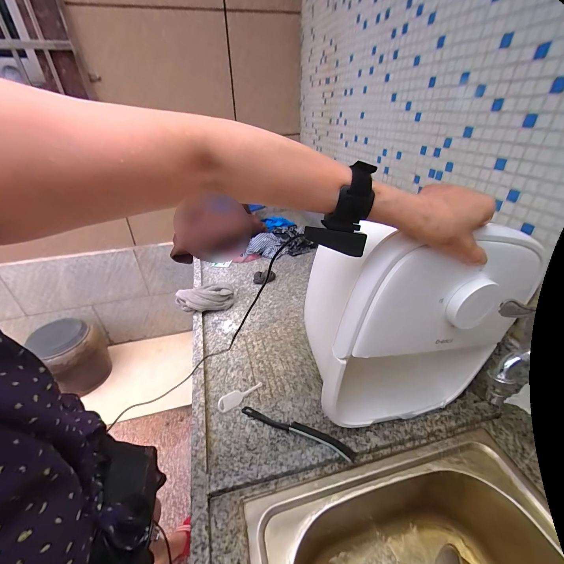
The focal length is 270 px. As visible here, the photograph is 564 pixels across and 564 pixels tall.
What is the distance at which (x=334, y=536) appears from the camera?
511 mm

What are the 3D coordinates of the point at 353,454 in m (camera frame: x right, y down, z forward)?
(0.122, 0.291, 0.464)

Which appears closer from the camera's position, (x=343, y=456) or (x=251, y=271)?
(x=343, y=456)

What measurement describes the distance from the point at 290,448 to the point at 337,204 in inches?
17.34

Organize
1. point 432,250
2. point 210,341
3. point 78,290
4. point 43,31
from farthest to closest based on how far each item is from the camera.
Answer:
point 78,290 > point 43,31 > point 210,341 > point 432,250

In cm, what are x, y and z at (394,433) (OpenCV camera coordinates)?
(20.5, 27.6, 49.9)

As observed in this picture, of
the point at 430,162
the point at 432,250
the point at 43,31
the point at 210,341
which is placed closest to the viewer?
the point at 432,250

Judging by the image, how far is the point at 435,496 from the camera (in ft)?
1.749

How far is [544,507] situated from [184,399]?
4.542ft

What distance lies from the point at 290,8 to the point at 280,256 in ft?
3.548

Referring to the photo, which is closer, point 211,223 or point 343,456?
point 343,456

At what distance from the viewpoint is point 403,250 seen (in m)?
0.322

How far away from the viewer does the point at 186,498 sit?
107.4 cm

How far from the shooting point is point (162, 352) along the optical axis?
1713 millimetres

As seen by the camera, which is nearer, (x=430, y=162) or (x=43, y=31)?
(x=430, y=162)

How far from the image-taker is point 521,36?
1.326 feet

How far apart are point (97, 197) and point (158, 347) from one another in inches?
68.87

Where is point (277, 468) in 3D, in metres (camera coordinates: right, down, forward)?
(-0.007, 0.309, 0.454)

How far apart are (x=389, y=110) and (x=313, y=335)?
0.641m

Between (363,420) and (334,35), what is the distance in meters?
1.147

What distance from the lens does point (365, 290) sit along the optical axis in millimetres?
357

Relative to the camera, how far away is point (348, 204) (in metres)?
0.272

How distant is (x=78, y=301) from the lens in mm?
1585
